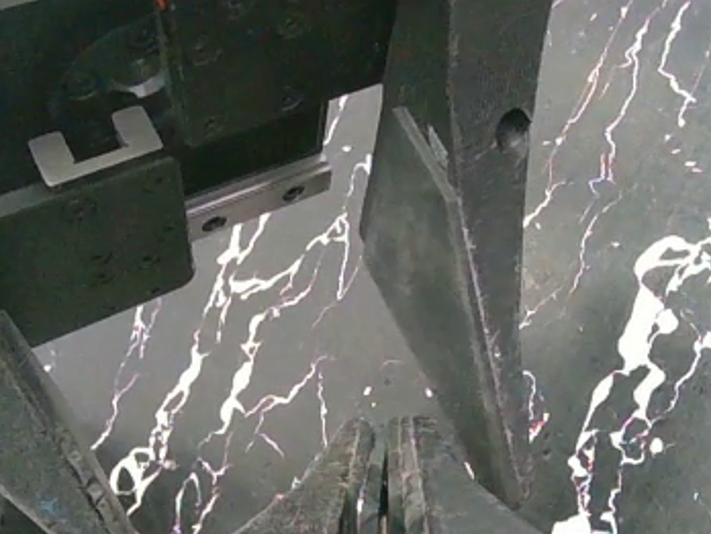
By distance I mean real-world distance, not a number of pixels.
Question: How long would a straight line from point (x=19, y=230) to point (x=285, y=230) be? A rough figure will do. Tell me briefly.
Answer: roughly 0.25 metres

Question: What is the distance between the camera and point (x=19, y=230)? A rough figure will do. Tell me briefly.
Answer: Maybe 0.14 metres.

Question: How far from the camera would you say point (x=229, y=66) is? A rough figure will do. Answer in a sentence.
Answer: Point (x=229, y=66) sits about 0.13 metres away.

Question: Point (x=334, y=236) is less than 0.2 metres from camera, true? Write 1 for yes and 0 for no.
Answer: 0

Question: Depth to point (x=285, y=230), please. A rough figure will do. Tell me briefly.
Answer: Roughly 0.39 metres.

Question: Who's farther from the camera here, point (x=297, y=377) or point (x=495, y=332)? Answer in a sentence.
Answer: My answer is point (x=297, y=377).

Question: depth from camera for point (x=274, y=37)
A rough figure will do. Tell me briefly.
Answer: Close to 0.13 metres.

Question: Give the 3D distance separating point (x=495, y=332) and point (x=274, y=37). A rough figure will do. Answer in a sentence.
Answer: It's about 0.07 metres.

